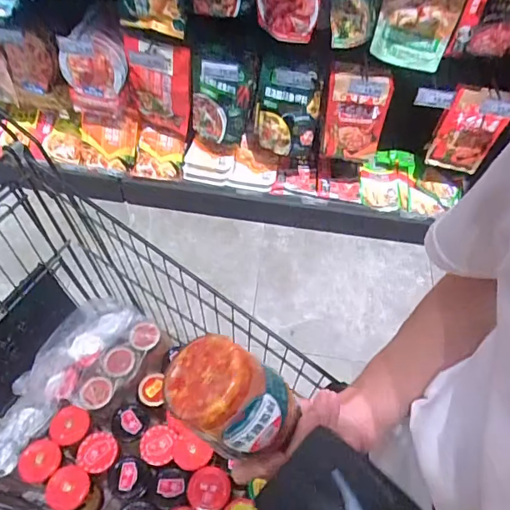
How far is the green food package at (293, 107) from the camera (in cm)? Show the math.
Edge pixels: (288, 63), (288, 156)
Real size: about 26.8 cm
Apparent size = 156 - 63 = 93 px
Focal length: about 470 px
Depth = focal length * real size / apparent size = 470 * 26.8 / 93 = 135.4 cm
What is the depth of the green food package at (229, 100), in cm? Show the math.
Edge pixels: (226, 46), (219, 144)
Real size: about 28.3 cm
Apparent size = sqrt((226 - 219)^2 + (144 - 46)^2) = 98 px
Depth = focal length * real size / apparent size = 470 * 28.3 / 98 = 135.7 cm
